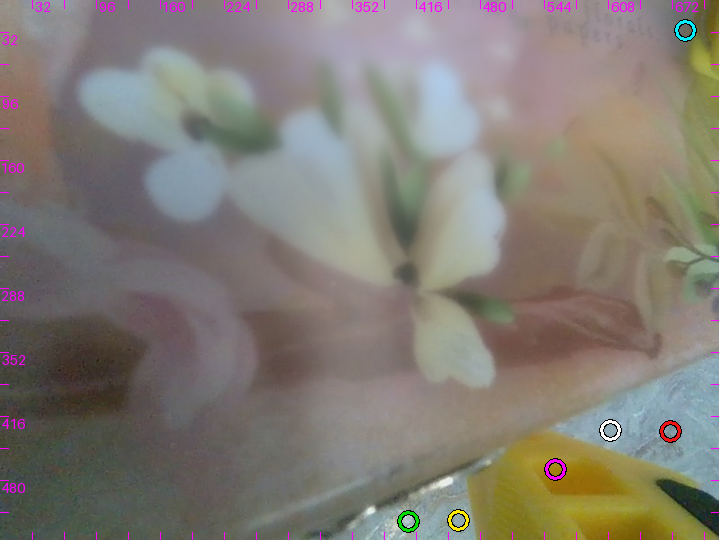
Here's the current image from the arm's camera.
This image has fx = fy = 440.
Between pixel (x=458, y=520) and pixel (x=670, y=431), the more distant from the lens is pixel (x=670, y=431).
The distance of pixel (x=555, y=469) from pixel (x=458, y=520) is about 7.4 cm.
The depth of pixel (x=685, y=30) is 7.7 cm.
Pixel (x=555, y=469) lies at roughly 7.0 cm from the camera.
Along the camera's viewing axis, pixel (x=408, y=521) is 12.2 cm out.
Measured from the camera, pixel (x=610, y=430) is 17.1 cm away.
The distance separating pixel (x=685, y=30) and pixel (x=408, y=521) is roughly 12.9 cm.
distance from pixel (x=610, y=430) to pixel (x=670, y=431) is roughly 4.1 cm
